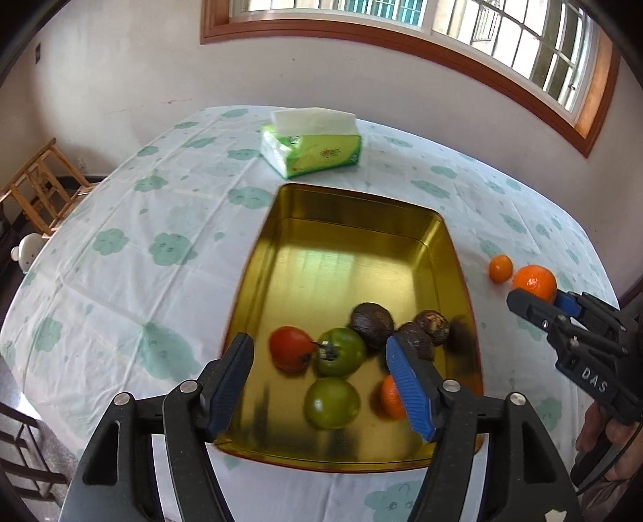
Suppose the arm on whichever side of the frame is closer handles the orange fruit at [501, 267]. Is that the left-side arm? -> No.
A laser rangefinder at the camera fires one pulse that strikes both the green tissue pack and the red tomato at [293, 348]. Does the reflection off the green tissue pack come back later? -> Yes.
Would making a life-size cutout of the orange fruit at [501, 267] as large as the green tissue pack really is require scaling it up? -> Yes.
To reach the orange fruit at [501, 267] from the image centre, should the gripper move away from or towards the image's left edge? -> Away from.
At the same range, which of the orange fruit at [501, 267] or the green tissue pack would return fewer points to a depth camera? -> The orange fruit.
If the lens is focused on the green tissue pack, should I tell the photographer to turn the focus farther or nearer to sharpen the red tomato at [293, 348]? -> Nearer.
